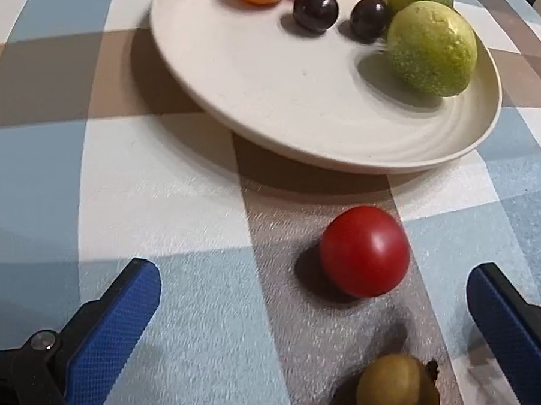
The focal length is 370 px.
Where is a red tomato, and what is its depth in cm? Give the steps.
Position in the image: (364, 250)
Endpoints: (334, 283), (397, 221)
Size in pixels = √((397 − 334)² + (283 − 221)²) = 88 px
Actual size ≈ 3.3 cm
Depth = focal length × actual size / size in pixels = 370 × 3.3 / 88 = 13.9 cm
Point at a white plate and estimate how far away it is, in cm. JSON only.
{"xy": [324, 100], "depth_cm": 19.4}
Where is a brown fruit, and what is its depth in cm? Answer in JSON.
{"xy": [398, 398], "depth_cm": 10.0}
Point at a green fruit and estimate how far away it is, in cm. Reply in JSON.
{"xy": [431, 44], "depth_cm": 18.6}
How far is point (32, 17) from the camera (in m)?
0.180
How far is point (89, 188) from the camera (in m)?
0.136
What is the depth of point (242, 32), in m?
0.210
